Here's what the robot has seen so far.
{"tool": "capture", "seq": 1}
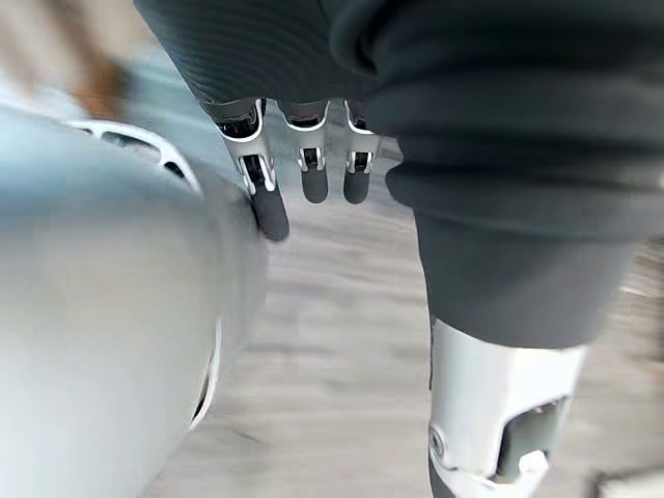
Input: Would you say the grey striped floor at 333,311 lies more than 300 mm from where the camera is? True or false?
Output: True.
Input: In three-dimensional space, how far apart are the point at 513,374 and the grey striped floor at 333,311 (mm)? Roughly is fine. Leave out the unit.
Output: 543
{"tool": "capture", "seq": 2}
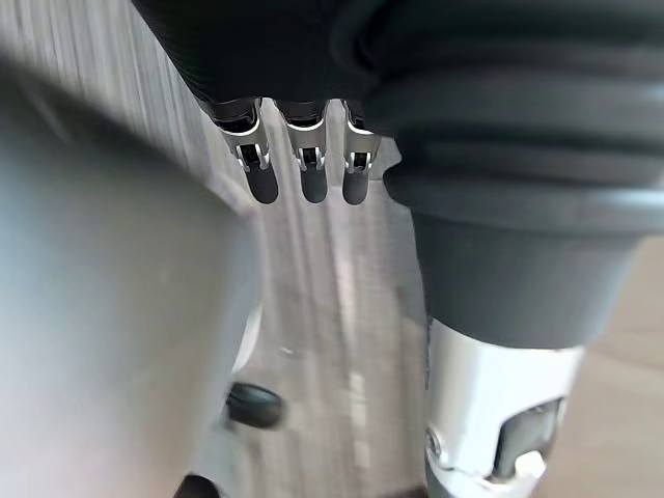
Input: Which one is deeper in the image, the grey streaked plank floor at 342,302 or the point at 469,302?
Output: grey streaked plank floor at 342,302
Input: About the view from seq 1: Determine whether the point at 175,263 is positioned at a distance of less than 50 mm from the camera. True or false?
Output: False.
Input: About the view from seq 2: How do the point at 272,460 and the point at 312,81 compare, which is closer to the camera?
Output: point at 312,81
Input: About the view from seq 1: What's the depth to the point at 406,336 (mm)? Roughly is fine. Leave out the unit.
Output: 652
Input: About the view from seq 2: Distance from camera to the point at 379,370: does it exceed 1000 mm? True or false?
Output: False.
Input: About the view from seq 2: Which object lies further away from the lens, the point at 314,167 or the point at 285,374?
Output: point at 285,374
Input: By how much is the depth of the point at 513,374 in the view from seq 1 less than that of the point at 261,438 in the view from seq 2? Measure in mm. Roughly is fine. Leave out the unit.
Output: 553
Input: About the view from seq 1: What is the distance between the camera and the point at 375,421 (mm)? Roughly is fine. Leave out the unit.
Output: 624
